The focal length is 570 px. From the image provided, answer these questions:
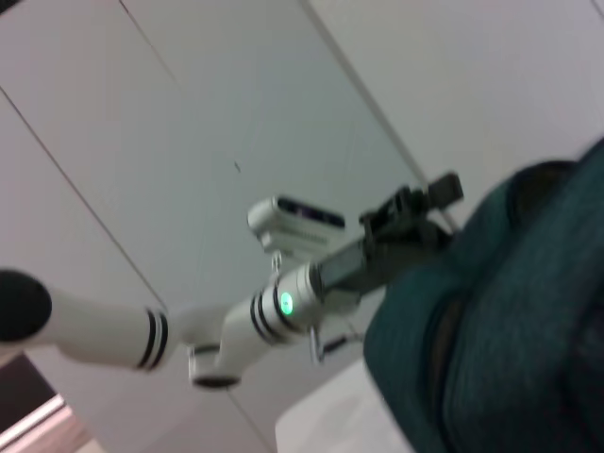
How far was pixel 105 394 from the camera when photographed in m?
1.48

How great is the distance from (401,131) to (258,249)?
458mm

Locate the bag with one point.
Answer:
(528, 311)

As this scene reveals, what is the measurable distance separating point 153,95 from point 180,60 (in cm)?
10.8

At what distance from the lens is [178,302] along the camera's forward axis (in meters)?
1.47

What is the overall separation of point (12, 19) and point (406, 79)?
0.97m

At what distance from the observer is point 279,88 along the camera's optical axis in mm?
1397

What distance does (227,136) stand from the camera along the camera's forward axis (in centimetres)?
141.4

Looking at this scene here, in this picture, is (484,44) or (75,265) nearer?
(484,44)

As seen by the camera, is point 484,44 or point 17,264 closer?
point 484,44

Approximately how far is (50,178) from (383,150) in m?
0.83

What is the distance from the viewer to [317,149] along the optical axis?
1.41 m

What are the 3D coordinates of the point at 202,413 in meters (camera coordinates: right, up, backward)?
(-0.276, -0.483, -1.495)

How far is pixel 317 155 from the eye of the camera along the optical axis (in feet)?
4.64

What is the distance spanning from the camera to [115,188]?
56.45 inches

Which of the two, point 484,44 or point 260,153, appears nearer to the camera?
point 484,44

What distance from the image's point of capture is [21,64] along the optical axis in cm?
140.1

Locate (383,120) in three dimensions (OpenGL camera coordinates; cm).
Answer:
(18.1, 26.0, -137.7)
